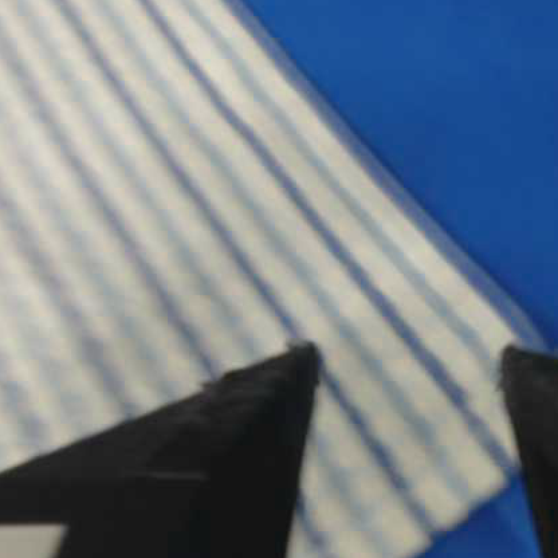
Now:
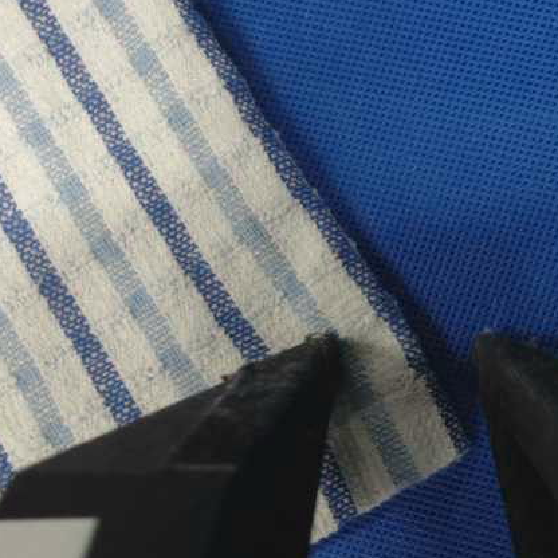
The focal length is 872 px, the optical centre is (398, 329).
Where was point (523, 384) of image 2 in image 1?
on the gripper
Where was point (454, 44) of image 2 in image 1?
hidden
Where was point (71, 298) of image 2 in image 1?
out of view
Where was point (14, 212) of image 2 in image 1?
out of view
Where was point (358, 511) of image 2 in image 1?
out of view
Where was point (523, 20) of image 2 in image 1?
hidden
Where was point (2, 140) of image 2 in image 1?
out of view
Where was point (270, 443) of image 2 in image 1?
on the gripper
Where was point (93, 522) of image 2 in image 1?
on the gripper
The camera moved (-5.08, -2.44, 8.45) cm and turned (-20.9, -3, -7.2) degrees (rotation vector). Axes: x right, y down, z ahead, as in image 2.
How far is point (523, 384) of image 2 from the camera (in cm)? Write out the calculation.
Match in image 1: it moves with the camera, so can't triangulate
Estimated depth ≈ 12.9 cm
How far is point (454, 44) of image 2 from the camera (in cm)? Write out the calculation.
Match in image 1: hidden, so can't triangulate
Estimated depth ≈ 17.2 cm
